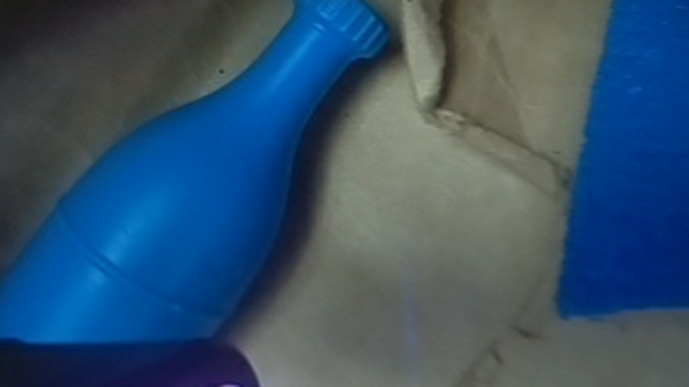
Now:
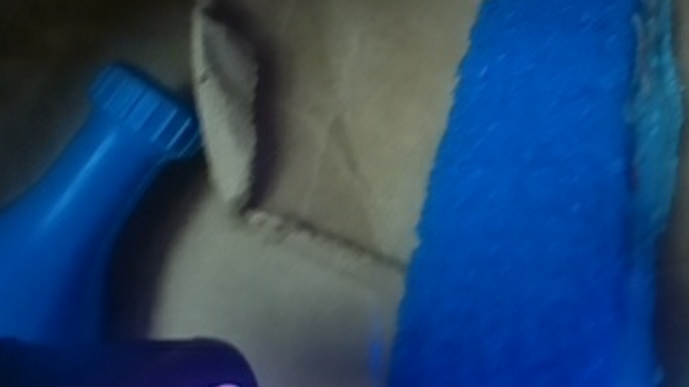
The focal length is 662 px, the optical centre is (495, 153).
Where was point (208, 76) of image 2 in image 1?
out of view
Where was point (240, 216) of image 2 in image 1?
[431, 112]
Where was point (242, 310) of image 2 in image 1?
[403, 191]
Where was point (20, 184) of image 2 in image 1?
[200, 76]
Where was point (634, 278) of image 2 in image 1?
out of view
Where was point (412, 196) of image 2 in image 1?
[552, 104]
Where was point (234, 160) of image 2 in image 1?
[429, 67]
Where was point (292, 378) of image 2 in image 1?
[446, 247]
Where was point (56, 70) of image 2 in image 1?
out of view
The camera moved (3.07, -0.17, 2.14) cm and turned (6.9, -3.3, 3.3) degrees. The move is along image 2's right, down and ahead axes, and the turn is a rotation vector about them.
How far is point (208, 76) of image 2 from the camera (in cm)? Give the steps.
In image 1: out of view, so can't triangulate
Depth by eye ~ 8.9 cm
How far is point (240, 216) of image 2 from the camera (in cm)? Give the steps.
In image 1: (431, 112)
Lens distortion: small
With the camera's turn undone = (431, 112) rotated by (-6.9, 3.3, -3.3) degrees = (469, 194)
Shift in x = 469 - 240 = 229 px
Pixels from centre = 469 - 495 = -26 px
Depth = (focal length * move right - pixels from centre * move ahead) / shift = (662 * 3.07 - (-26) * 2.14) / 229 = (2032.34 - (-55.64)) / 229 = 2087.98 / 229 = 9.1 cm
